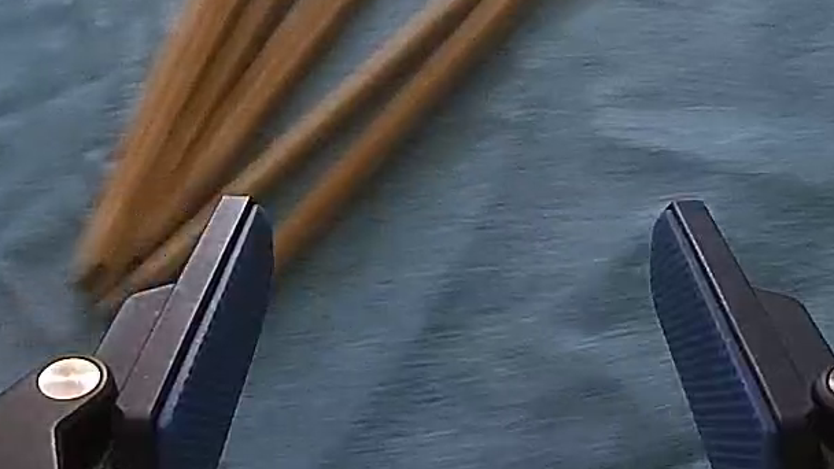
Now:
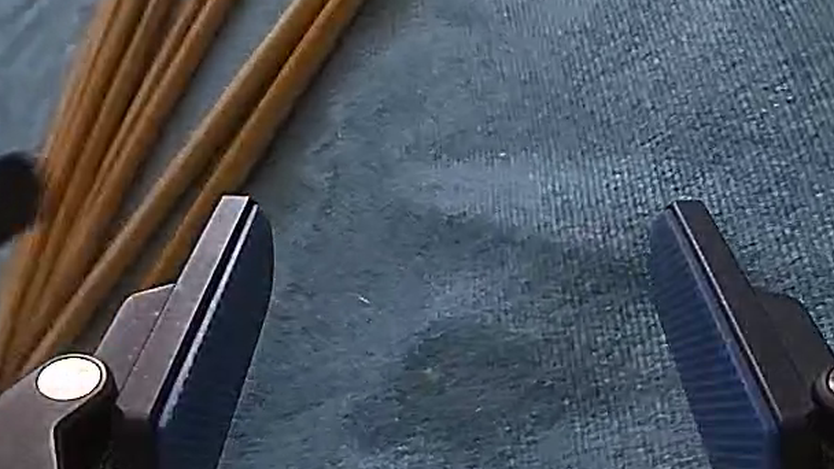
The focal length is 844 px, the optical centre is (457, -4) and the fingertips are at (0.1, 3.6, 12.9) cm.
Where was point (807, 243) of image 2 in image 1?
out of view
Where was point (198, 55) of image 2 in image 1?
out of view
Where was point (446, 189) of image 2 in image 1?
[649, 131]
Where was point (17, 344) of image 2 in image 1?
[135, 240]
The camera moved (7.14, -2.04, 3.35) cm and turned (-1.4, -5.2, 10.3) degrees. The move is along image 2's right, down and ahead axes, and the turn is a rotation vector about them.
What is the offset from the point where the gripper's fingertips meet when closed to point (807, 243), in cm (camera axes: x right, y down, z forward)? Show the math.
Match in image 1: out of view, so can't triangulate
Depth by eye ~ 11.2 cm
Right of the camera ~ 5.1 cm
Down from the camera ~ 3.6 cm
Offset = (right, down, depth) - fingertips = (5.1, 3.6, 11.2) - (0.1, 3.6, 12.9) = (5.0, 0.0, -1.7) cm
Would the fingertips close on that exact spot? maybe
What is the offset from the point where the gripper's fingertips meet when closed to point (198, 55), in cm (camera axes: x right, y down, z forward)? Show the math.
Match in image 1: out of view, so can't triangulate
Depth by eye ~ 25.3 cm
Right of the camera ~ -8.1 cm
Down from the camera ~ 1.8 cm
Offset = (right, down, depth) - fingertips = (-8.1, 1.8, 25.3) - (0.1, 3.6, 12.9) = (-8.2, -1.8, 12.4) cm
Would the fingertips close on that exact spot? no
